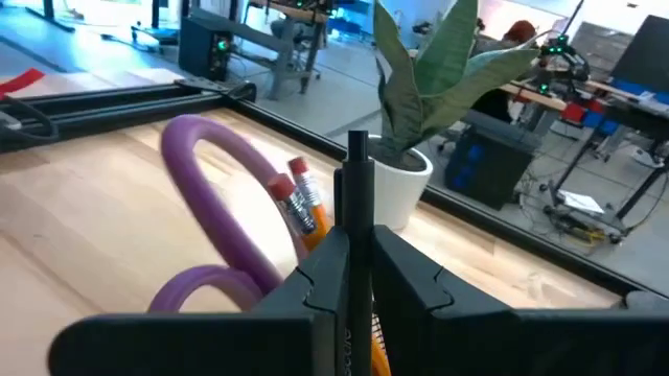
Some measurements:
Query: Can you tell how far the pencils at 298,201 is from the camera?
A) 28.3 centimetres
B) 12.9 centimetres
C) 19.1 centimetres
Result: B
Query: Tell me the distance between the pencils at 298,201 and the spot at pixel 328,69.
A) 1020.5 centimetres
B) 2097.2 centimetres
C) 496.6 centimetres
D) 241.7 centimetres
Result: C
Query: Checking: how far is the spot at pixel 128,43 from my camera right now?
A) 578.9 centimetres
B) 345.1 centimetres
C) 122.7 centimetres
D) 205.8 centimetres
Result: B
Query: Depth of the black pen at 356,179 from the viewer?
A) 17.8 centimetres
B) 3.0 centimetres
C) 9.8 centimetres
D) 5.4 centimetres
Result: C
